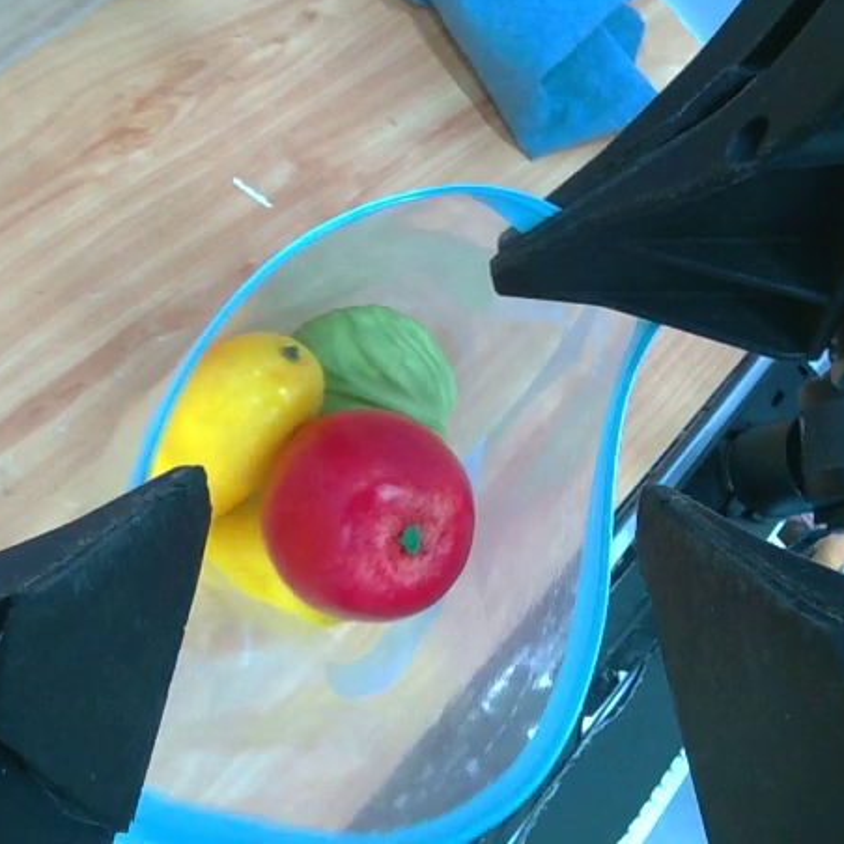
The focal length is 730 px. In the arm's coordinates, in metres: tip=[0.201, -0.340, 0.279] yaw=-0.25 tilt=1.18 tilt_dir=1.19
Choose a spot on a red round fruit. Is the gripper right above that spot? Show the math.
Red round fruit: pixel (368, 503)
Spot straight below the gripper: (332, 537)
Offset right in the image ≈ 0.011 m
Offset up in the image ≈ 0.012 m
Image right, in the arm's axes = (cos(yaw), sin(yaw)) = (cos(-0.25), sin(-0.25)) = (0.969, -0.247)
Image up, in the arm's axes = (-sin(yaw), cos(yaw)) = (0.247, 0.969)
Move = offset right × image right + offset up × image up = 0.011 × (0.969, -0.247) + 0.012 × (0.247, 0.969) = (0.014, 0.009) m
New position = tip + move = (0.201, -0.340) + (0.014, 0.009) = (0.215, -0.331) m
Length of the move = √(0.014² + 0.009²) = 0.017 m
Lined up (within 0.02 m)? 0.017 < 0.02, so yes
